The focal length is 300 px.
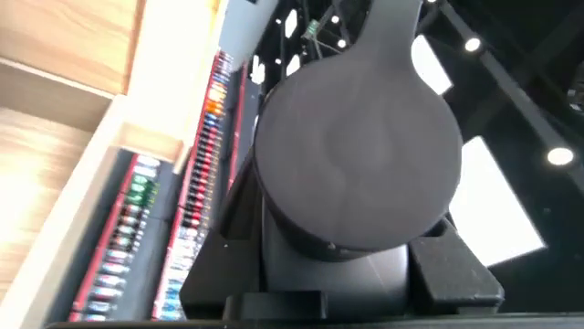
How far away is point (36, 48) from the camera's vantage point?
0.631m

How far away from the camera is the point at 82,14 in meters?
0.591

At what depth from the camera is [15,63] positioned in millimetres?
645

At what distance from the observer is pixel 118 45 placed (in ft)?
2.098

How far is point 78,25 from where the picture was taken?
0.605m
